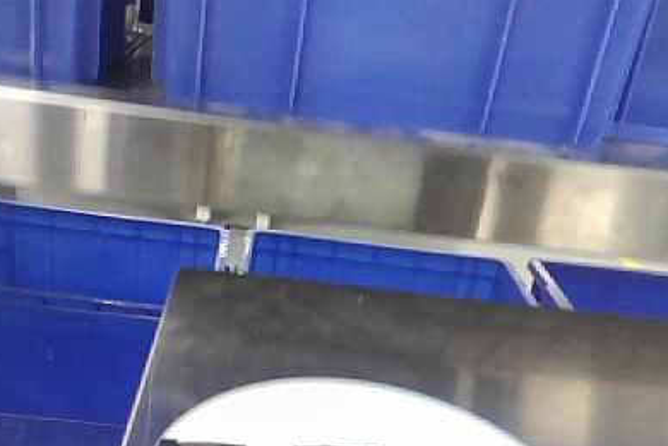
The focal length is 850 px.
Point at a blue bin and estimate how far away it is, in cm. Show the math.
Position in the image: (489, 36)
Endpoints: (156, 43), (636, 43)
Apparent size = 636 - 156 = 480 px
True size: about 29.4 cm
Distance from the camera = focal length * true size / apparent size = 850 * 29.4 / 480 = 52.1 cm
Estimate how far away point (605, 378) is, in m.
0.497
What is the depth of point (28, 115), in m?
0.537
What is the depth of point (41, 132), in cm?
54.1
